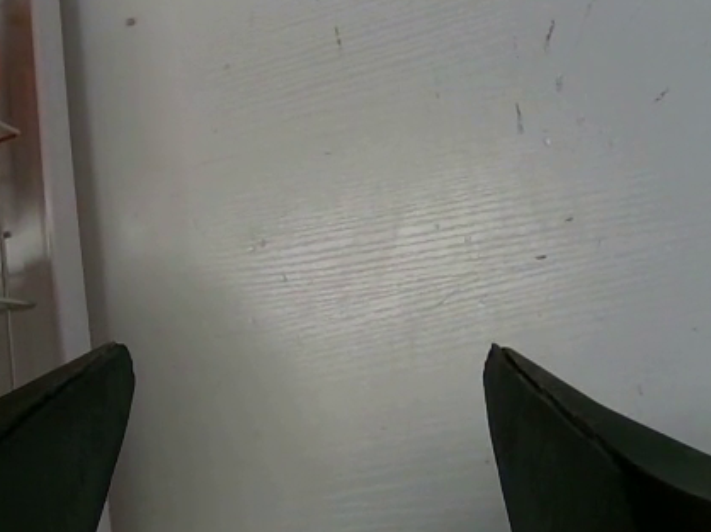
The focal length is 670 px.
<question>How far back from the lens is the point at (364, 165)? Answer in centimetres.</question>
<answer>34</answer>
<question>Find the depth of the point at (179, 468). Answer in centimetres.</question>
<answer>34</answer>
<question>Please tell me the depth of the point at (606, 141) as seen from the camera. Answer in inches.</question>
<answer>12</answer>
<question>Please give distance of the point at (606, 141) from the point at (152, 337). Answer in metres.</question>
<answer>0.25</answer>
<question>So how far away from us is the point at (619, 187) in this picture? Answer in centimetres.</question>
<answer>31</answer>
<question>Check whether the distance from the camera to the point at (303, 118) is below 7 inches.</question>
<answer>no</answer>
